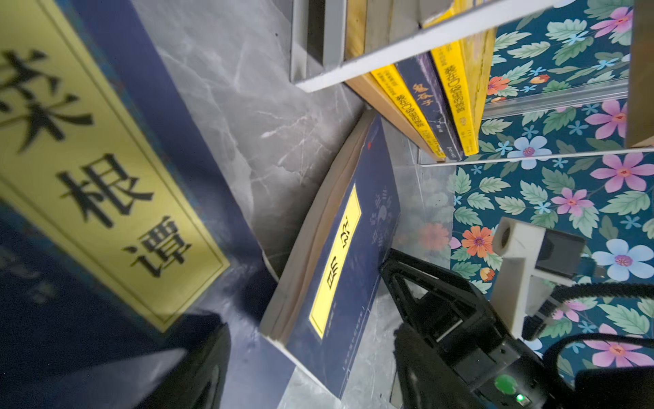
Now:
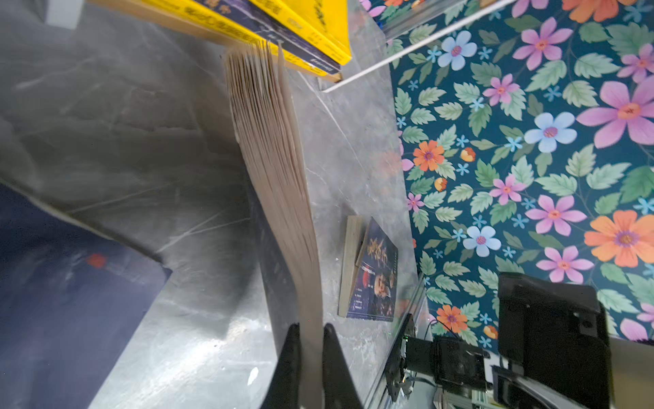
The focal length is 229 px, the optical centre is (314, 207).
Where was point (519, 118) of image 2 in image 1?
[589, 235]
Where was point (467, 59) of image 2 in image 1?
[539, 163]
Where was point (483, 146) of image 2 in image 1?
hidden
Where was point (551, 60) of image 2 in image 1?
[633, 190]
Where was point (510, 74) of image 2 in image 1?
[585, 189]
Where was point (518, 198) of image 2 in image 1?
[575, 318]
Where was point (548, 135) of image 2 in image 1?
[621, 263]
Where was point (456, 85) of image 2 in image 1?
[523, 183]
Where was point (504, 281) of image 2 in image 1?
moved
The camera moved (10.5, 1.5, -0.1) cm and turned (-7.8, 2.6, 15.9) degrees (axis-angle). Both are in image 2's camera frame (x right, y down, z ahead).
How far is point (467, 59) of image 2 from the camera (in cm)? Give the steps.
Same point in image 1: (539, 163)
Lens distortion: small, but non-square pixels can throw off triangulation
Depth by eye ≈ 61.9 cm
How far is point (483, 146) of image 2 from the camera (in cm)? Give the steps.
Same point in image 1: hidden, so can't triangulate
Depth by eye ≈ 63.3 cm
